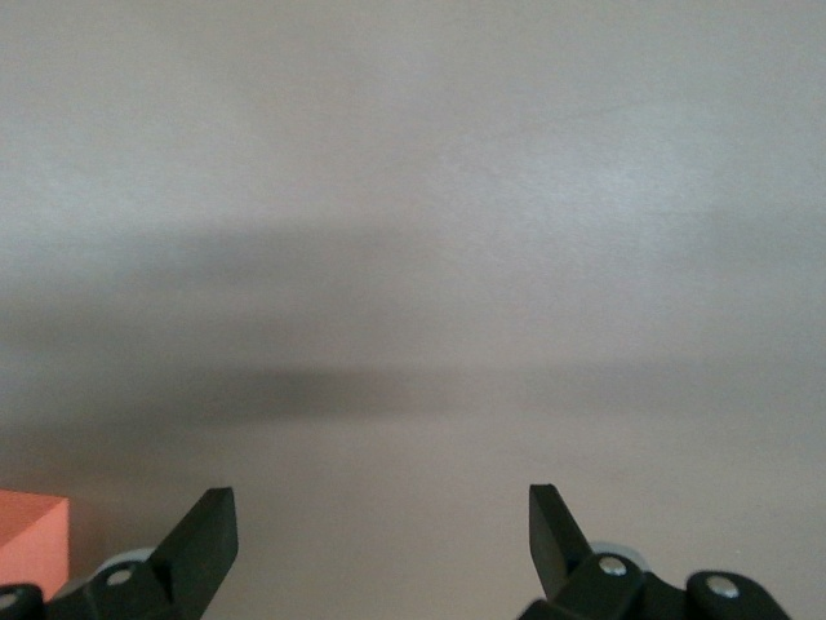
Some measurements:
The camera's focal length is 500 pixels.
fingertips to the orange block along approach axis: 13 cm
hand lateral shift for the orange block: left by 22 cm
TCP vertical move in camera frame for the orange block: down
